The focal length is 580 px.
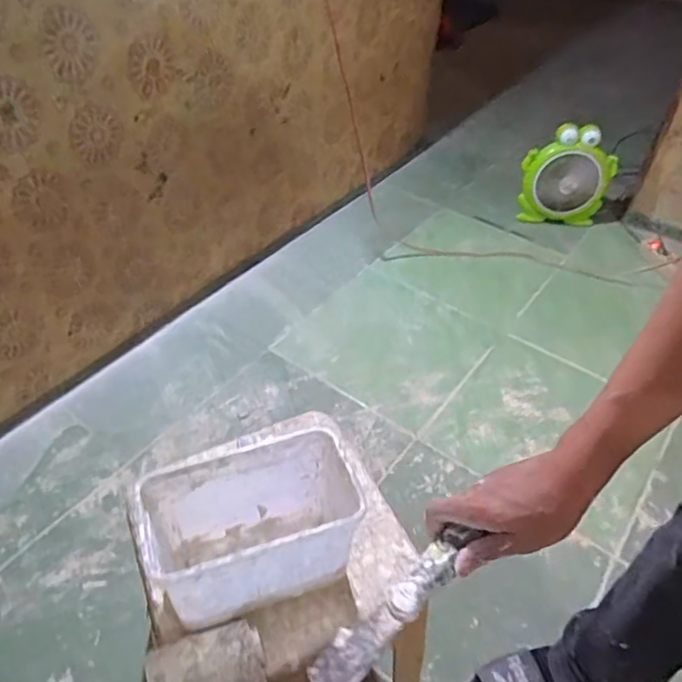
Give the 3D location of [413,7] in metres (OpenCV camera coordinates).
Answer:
(0.211, -0.971, 1.696)

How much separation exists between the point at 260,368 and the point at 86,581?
0.55 m

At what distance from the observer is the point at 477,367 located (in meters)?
1.34

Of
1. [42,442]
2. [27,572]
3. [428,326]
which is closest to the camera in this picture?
[27,572]

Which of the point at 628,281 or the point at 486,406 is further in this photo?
the point at 628,281

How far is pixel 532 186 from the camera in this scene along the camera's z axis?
1.75m

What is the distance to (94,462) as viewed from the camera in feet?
3.63

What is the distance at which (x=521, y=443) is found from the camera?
1.19 metres

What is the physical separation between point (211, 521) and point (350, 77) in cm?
132.3

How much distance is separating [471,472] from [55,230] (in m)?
0.90

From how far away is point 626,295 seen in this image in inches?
59.09

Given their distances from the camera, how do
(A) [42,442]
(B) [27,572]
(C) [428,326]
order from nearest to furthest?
(B) [27,572]
(A) [42,442]
(C) [428,326]

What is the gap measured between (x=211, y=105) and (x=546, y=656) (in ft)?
3.85

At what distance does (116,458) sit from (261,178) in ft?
2.50

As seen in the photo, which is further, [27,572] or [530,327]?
[530,327]

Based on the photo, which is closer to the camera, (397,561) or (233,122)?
(397,561)

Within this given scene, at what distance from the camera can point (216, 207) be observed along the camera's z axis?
1369 mm

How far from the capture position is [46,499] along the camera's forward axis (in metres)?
1.05

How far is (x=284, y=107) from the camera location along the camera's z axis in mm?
1405

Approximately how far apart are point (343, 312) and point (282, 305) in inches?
6.13

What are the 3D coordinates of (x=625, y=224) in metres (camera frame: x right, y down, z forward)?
(0.883, -0.364, 1.834)

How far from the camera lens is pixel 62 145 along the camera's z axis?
38.84 inches

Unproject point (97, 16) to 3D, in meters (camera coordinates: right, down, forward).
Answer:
(-0.395, -0.526, 0.929)
